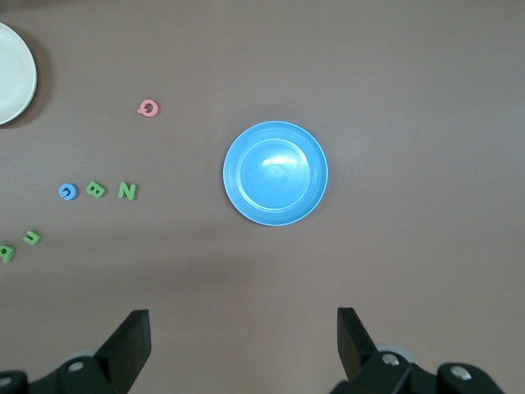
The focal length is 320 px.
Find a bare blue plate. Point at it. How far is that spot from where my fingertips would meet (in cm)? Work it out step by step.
Where the fingertips would meet: at (243, 313), depth ≈ 16.4 cm
Bare blue plate: at (276, 172), depth ≈ 62.0 cm
Forward = object depth − fingertip depth = 62.0 − 16.4 = 45.6 cm
Right of the fingertips ≈ 3.5 cm
Down from the fingertips ≈ -10.9 cm
Distance = √(forward² + right² + down²) = √(45.6² + 3.5² + (-10.9)²) = 47.0 cm
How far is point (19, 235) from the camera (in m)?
0.626
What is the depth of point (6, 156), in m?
0.618
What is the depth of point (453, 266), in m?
0.636
